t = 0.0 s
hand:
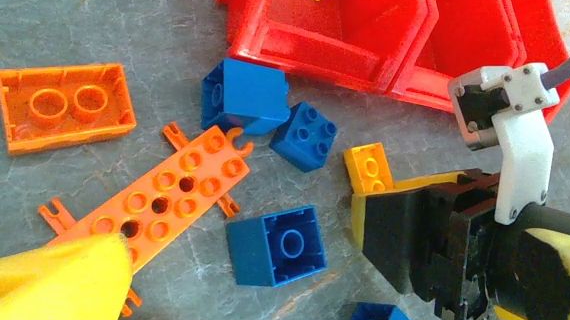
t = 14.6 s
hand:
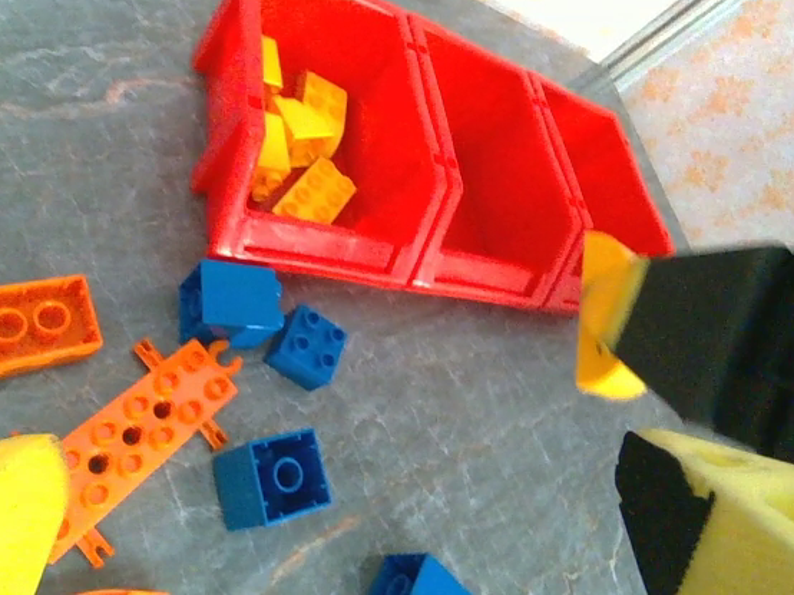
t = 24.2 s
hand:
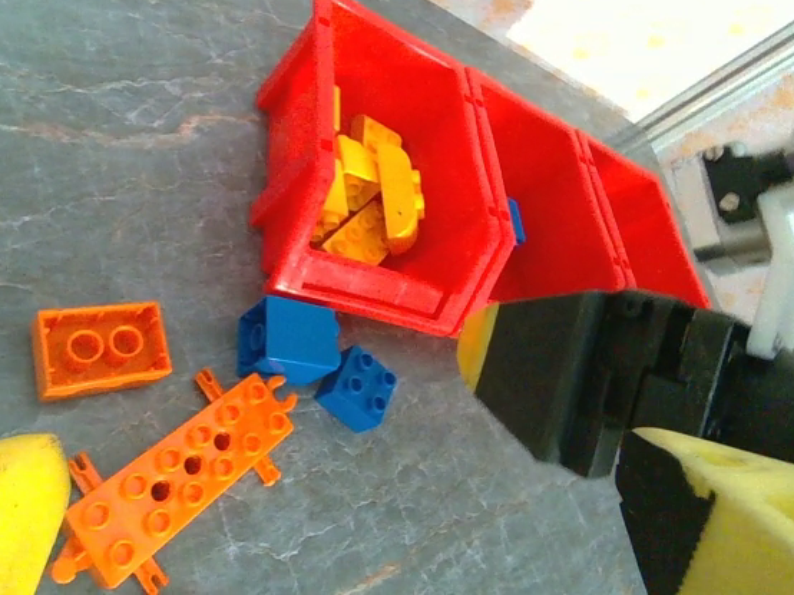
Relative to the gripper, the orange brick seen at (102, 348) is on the left.
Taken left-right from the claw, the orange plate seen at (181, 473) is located 6 centimeters to the left.
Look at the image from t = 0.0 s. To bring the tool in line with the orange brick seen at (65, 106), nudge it left.
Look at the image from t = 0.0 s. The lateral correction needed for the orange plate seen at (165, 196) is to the left.
